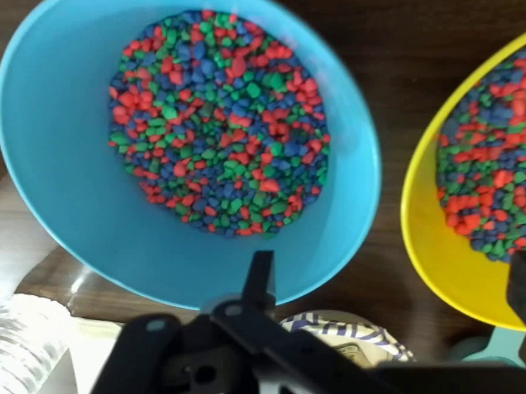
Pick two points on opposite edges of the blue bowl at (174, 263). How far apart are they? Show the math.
Actual size ≈ 16.7 cm
Opposite edges: (2, 150), (378, 150)
Size in pixels = 378 - 2 = 376 px
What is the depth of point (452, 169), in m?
0.237
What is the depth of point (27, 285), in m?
0.349
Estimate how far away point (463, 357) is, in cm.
32.6
